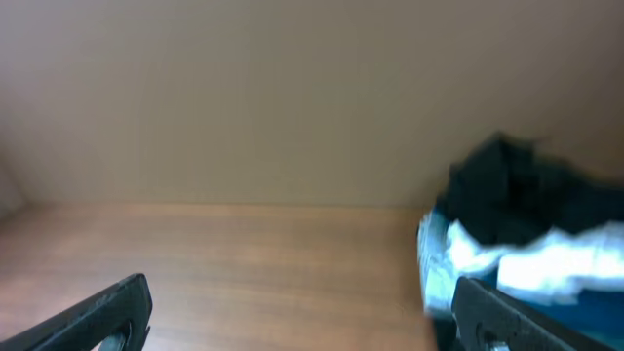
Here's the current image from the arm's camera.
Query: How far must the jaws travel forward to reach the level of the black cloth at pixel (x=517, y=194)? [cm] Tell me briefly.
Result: Approximately 25.7 cm.
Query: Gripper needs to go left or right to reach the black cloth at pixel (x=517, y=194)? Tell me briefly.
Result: Should be right.
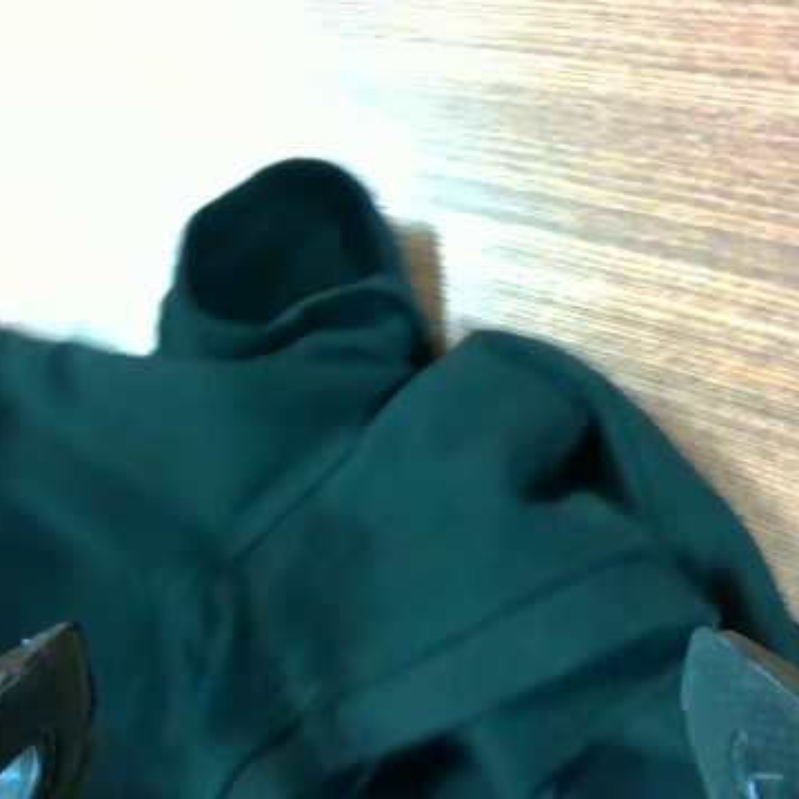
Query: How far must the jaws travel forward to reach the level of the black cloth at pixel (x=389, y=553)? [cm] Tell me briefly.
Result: Approximately 8.9 cm.
